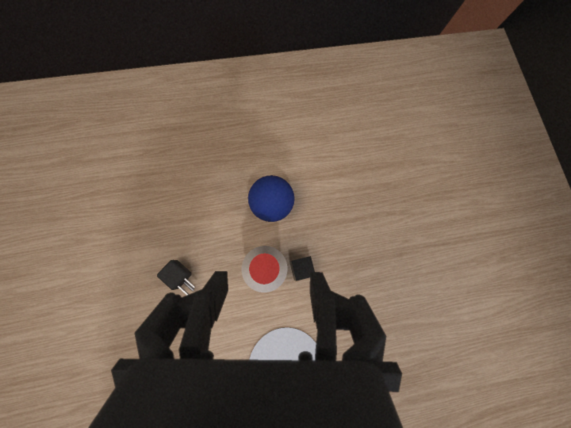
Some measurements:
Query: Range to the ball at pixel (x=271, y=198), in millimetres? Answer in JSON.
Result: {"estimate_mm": 346}
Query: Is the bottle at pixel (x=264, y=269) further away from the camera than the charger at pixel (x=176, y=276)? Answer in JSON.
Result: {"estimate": false}
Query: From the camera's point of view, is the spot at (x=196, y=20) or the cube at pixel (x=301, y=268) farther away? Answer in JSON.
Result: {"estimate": "spot at (x=196, y=20)"}
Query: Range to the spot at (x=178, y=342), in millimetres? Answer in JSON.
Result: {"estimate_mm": 363}
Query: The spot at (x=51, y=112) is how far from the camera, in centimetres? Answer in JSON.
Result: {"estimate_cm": 42}
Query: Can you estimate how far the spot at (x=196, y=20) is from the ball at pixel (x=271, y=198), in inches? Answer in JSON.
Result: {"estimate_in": 18}
